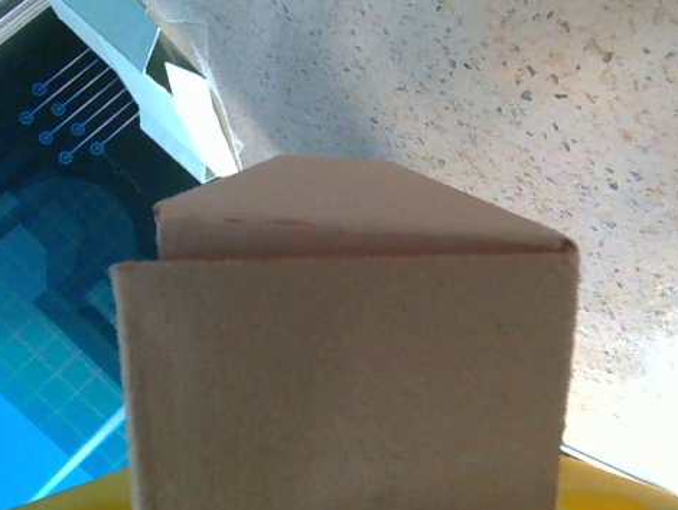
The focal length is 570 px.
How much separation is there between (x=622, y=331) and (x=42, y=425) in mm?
762

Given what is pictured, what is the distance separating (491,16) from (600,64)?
3.1 centimetres

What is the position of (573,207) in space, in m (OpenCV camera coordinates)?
(0.074, -0.015, 0.178)

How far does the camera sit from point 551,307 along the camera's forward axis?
0.173 ft

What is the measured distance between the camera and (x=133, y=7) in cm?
39.8

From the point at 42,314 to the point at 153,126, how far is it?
1.070 ft

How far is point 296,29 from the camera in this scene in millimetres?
236

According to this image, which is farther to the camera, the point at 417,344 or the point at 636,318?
the point at 636,318

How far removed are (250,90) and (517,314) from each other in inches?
12.85

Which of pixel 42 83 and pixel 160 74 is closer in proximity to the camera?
pixel 160 74

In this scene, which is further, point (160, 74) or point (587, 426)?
point (160, 74)

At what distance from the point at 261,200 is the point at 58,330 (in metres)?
0.796

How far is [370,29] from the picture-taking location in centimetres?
19.2

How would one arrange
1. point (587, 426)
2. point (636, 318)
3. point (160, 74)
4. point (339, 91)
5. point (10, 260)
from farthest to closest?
point (10, 260) > point (160, 74) > point (587, 426) > point (339, 91) > point (636, 318)

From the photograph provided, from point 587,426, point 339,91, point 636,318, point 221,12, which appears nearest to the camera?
point 636,318

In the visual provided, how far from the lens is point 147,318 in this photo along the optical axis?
1.98 inches

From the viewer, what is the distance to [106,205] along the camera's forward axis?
779mm

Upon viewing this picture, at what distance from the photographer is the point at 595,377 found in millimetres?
269

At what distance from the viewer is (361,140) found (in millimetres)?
273

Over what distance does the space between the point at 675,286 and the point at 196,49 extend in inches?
12.56

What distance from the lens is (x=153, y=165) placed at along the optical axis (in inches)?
31.31

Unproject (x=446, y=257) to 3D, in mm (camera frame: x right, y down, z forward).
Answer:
(10, 0, 52)

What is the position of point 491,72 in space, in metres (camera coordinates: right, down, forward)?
(0.043, -0.051, 0.160)
